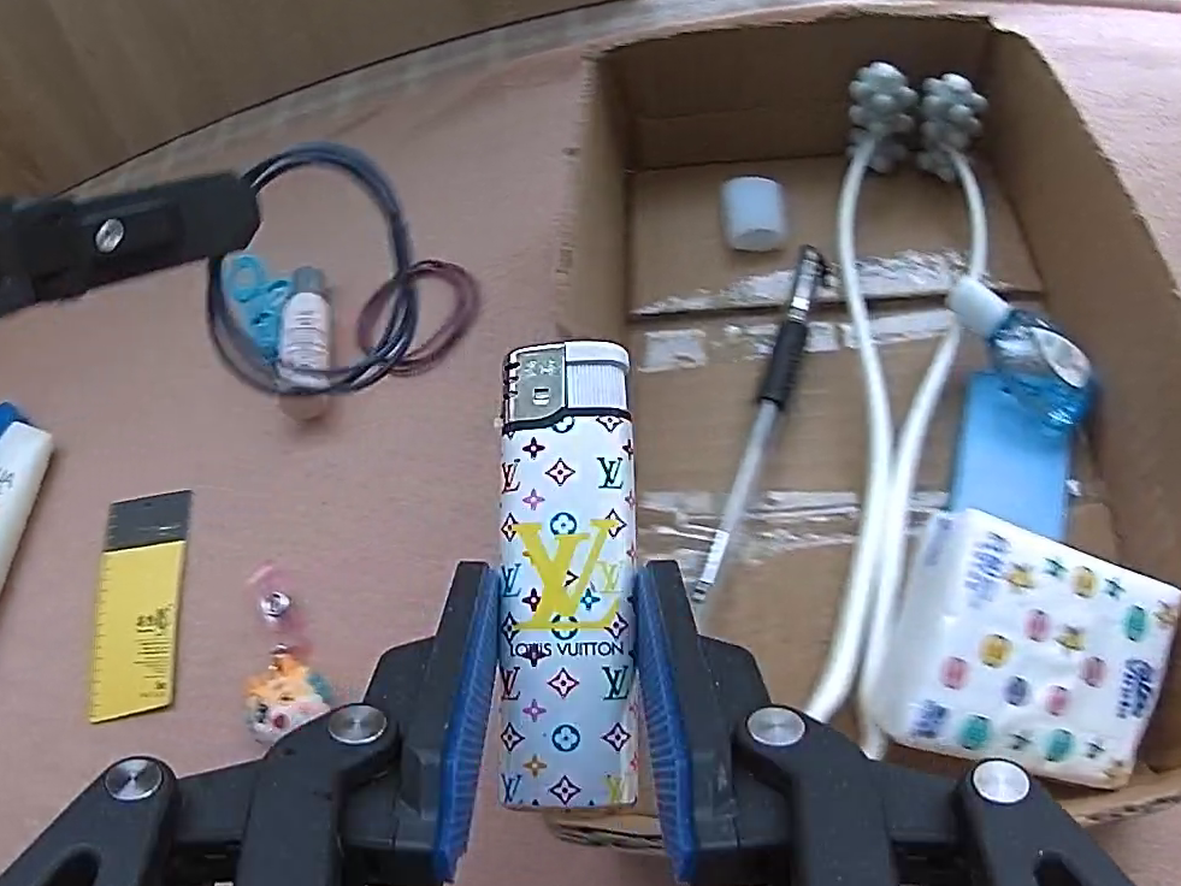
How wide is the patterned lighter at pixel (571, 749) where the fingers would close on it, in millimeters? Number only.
21

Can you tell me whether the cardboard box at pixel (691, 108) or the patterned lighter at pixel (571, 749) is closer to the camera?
patterned lighter

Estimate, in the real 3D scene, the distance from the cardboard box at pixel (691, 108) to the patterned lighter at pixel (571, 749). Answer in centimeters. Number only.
24.2

